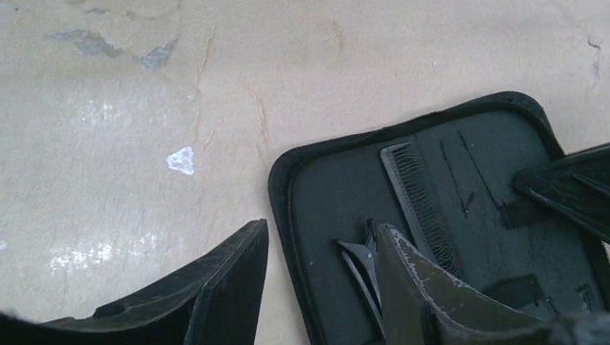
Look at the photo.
1. Is the gap between the camera and the point at x=8, y=176 smaller than 100 millimetres? Answer yes or no.
no
2. Find the depth of the point at x=42, y=9.
The point at x=42, y=9 sits about 262 millimetres away.
3. The point at x=410, y=104 and the point at x=299, y=290: which is further from the camera?
It's the point at x=410, y=104.
4. what is the distance from camera to the point at x=176, y=99 minus the distance to the point at x=603, y=204
The gap is 47 millimetres.
5. Estimate how far from the lens the point at x=216, y=1 is.
Roughly 281 millimetres from the viewpoint.
